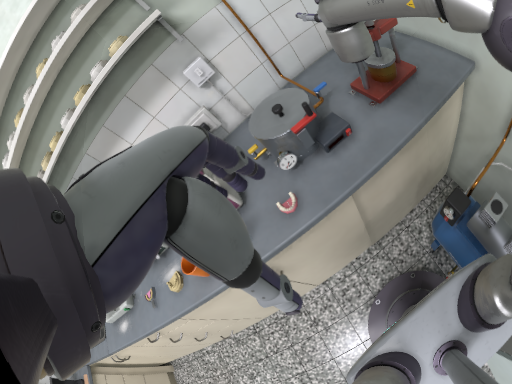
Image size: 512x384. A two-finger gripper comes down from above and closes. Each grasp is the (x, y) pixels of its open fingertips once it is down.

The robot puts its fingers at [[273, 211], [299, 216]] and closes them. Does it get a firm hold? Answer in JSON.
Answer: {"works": false, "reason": "slips"}

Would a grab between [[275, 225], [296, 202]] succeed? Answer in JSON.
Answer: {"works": false, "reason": "finger_hits_object"}

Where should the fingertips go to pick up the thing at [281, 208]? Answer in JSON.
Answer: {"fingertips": [[281, 217], [300, 192]]}

